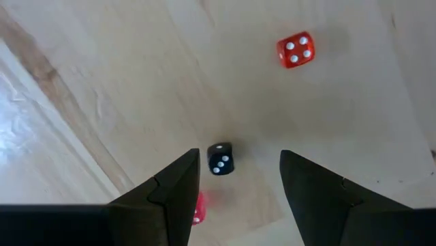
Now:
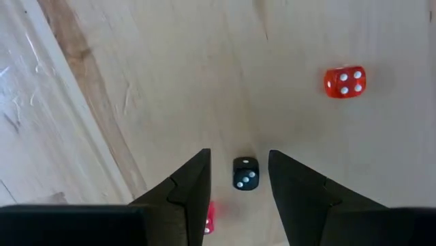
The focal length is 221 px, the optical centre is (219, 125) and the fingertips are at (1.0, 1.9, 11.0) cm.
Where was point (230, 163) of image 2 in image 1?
[205, 151]
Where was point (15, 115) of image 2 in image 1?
[5, 144]
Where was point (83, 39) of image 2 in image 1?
[46, 61]
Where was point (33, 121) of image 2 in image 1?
[21, 146]
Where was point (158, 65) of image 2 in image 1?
[119, 72]
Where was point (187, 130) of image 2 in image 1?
[161, 128]
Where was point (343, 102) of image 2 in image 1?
[297, 69]
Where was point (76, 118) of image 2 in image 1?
[58, 136]
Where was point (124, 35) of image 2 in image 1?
[82, 50]
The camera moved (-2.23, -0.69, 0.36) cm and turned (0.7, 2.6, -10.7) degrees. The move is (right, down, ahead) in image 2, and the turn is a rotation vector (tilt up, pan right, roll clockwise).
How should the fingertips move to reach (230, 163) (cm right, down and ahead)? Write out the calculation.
In image 1: (205, 151)
Lens distortion: small
Without the rotation = (205, 151) rotated by (-0.7, -2.6, 10.7) degrees = (190, 150)
Shift in x = 190 - 230 = -40 px
Pixels from centre = 190 - 219 = -29 px
Depth = (focal length * move right - pixels from centre * move ahead) / shift = (221 * (-2.23) - (-29) * 0.36) / (-40) = (-492.83 - (-10.44)) / (-40) = -482.39 / (-40) = 12.1 cm
Right of the camera = (x - centre x) * depth / focal length = (230 - 219) * 12.1 / 221 = 0.6 cm
Down from the camera = (y - centre y) * depth / focal length = (163 - 125) * 12.1 / 221 = 2.1 cm
From the fingertips = (right, down, depth) - fingertips = (0.6, 2.1, 12.1) - (1.0, 1.9, 11.0) = (-0.4, 0.2, 1.1) cm
Between the fingers? maybe
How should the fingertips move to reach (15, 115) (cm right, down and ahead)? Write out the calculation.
In image 1: (5, 144)
Lens distortion: small
Without the rotation = (5, 144) rotated by (-0.7, -2.6, 10.7) degrees = (-15, 105)
Shift in x = -15 - 15 = -30 px
Pixels from centre = -15 - 219 = -234 px
Depth = (focal length * move right - pixels from centre * move ahead) / shift = (221 * (-2.23) - (-234) * 0.36) / (-30) = (-492.83 - (-84.24)) / (-30) = -408.59 / (-30) = 13.6 cm
Right of the camera = (x - centre x) * depth / focal length = (15 - 219) * 13.6 / 221 = -12.6 cm
Down from the camera = (y - centre y) * depth / focal length = (115 - 125) * 13.6 / 221 = -0.6 cm
From the fingertips = (right, down, depth) - fingertips = (-12.6, -0.6, 13.6) - (1.0, 1.9, 11.0) = (-13.6, -2.5, 2.6) cm
Between the fingers? no
